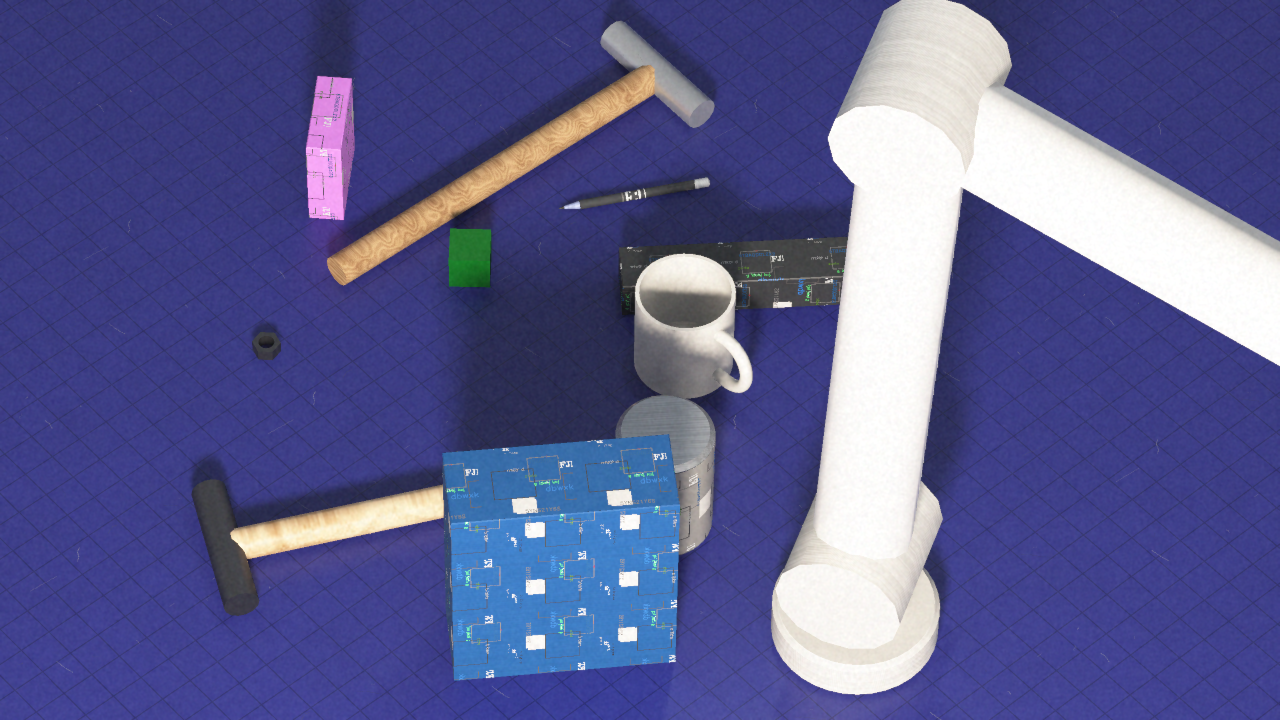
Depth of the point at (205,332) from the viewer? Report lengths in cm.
446 cm
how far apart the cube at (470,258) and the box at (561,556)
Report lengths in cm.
39 cm
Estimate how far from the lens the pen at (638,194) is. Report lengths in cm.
455 cm
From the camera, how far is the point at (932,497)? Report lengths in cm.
422 cm
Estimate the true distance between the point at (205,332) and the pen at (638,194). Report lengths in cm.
36 cm
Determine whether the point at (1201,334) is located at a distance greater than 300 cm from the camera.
Yes
